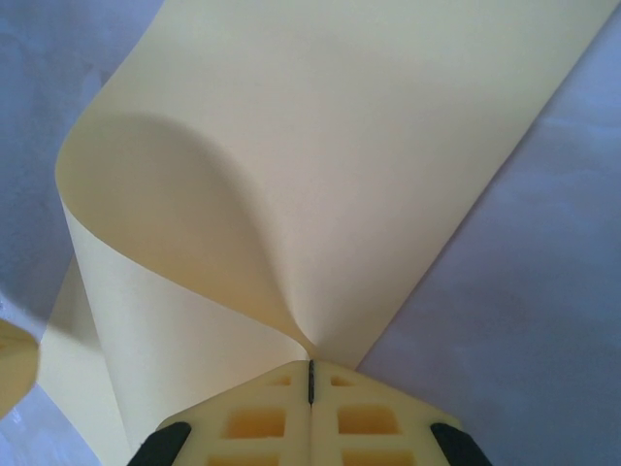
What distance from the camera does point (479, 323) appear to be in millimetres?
78

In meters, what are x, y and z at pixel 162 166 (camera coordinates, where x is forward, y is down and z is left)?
(0.105, -0.019, 0.041)

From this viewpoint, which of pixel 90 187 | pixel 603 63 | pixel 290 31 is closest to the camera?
pixel 603 63

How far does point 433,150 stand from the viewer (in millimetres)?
79

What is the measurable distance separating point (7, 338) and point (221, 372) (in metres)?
0.066

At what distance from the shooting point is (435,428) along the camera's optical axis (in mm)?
61

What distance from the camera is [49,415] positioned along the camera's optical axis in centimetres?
14.3

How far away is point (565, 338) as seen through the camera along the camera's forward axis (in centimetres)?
7.2

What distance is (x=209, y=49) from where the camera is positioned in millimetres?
98

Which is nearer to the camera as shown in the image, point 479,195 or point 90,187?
point 479,195

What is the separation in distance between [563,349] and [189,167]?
0.311 ft

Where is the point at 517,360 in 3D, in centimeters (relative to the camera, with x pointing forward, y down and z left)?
(7.6, 2.5, -4.2)

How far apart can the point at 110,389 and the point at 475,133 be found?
0.134 meters

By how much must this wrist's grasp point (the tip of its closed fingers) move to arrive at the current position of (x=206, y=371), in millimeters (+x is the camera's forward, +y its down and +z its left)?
(11, 1, 29)

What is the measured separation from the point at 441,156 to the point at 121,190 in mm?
89

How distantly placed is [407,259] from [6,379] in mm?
112

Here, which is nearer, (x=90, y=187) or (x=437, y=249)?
(x=437, y=249)

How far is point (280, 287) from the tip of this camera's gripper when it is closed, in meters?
0.024

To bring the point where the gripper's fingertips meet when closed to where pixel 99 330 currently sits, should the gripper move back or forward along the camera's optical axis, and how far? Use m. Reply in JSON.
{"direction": "forward", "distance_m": 0.031}

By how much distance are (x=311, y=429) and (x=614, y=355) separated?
5.7 cm

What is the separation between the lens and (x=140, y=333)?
114 mm

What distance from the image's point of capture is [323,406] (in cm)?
6.9

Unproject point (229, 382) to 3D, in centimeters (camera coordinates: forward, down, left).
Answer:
(10.2, 3.9, 2.2)

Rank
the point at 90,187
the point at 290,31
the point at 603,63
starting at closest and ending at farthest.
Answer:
the point at 603,63, the point at 290,31, the point at 90,187

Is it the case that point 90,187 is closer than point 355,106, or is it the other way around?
point 355,106

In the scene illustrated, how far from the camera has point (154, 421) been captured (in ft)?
0.386

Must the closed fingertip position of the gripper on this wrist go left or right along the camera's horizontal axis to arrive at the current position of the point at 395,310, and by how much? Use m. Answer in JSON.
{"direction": "right", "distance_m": 0.018}
